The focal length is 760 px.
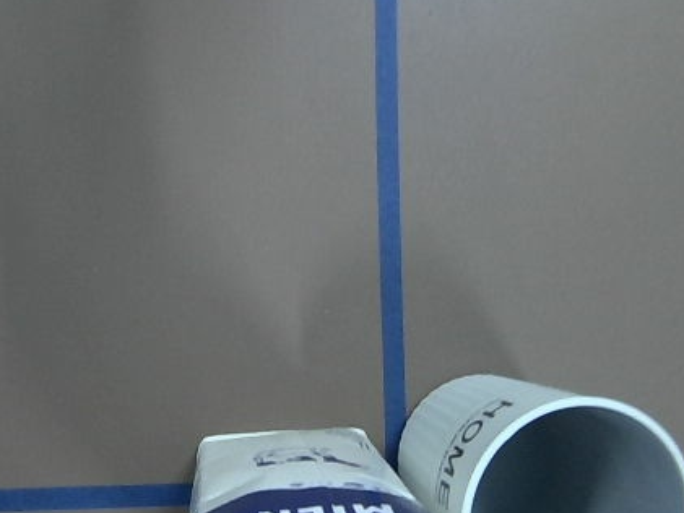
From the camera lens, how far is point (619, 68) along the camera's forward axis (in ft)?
1.193

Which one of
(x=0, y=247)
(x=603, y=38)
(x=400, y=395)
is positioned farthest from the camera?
(x=603, y=38)

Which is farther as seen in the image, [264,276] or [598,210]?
[598,210]

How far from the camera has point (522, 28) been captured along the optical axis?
356 mm

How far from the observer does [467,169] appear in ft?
1.146

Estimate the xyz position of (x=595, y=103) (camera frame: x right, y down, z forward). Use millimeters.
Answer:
(116, -70, 361)

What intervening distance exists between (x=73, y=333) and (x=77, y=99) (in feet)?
0.330

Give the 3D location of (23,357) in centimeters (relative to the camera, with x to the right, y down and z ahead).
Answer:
(-13.6, 4.3, 31.3)

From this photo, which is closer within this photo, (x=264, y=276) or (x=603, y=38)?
(x=264, y=276)

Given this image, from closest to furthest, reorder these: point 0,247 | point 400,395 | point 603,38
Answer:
point 0,247 < point 400,395 < point 603,38

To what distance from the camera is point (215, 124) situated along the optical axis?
1.084 feet

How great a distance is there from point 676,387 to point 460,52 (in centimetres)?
18.5

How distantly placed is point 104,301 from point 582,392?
221 millimetres

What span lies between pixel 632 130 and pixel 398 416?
0.171 meters

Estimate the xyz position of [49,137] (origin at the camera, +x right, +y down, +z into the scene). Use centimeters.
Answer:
(-12.5, -5.1, 31.8)

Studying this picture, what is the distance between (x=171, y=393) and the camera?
323 mm

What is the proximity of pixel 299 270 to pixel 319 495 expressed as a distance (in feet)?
0.436

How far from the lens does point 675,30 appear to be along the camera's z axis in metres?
0.369

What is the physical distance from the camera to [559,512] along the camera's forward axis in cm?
32.8

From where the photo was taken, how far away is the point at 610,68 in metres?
0.363

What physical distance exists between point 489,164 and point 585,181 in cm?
4.6

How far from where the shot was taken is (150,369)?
0.322m

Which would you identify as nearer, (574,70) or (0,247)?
(0,247)
